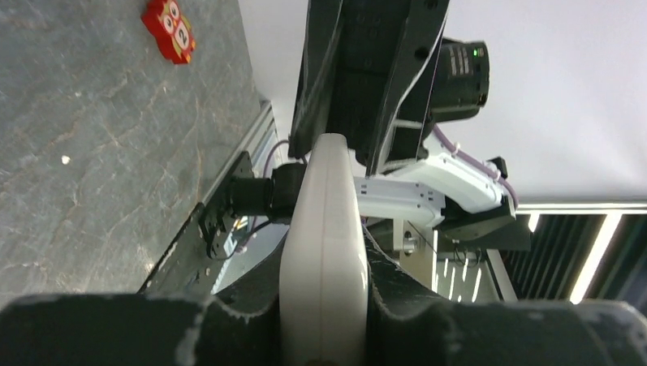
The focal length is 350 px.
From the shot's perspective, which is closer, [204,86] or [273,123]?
[204,86]

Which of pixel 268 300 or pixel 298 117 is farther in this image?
pixel 298 117

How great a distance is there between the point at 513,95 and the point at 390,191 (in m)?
0.40

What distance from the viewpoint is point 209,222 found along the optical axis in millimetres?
491

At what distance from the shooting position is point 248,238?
63.1 cm

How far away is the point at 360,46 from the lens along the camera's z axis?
219 millimetres

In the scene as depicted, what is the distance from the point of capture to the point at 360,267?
0.249 feet

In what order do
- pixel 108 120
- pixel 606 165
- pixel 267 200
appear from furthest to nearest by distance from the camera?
1. pixel 606 165
2. pixel 267 200
3. pixel 108 120

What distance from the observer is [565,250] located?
310.4cm

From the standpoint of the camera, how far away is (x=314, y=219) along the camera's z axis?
0.09 meters

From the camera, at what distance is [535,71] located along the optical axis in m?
0.68

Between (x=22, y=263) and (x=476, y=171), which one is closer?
(x=22, y=263)

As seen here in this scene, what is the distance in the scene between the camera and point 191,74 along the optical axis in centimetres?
46.2

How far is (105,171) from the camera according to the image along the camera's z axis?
0.31 m

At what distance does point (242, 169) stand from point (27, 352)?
58.6cm

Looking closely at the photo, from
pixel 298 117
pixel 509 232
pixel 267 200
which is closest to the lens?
pixel 298 117

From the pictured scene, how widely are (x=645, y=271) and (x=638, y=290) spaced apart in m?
0.17

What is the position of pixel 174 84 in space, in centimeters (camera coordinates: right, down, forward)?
(-17.9, -11.9, 42.4)

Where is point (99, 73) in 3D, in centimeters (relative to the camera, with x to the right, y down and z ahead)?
(-19.6, -9.6, 30.7)

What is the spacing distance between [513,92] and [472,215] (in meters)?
0.37

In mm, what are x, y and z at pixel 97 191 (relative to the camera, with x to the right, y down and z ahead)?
(-194, 8, 304)

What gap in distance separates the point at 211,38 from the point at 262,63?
0.22m

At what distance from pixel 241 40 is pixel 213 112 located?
192 millimetres
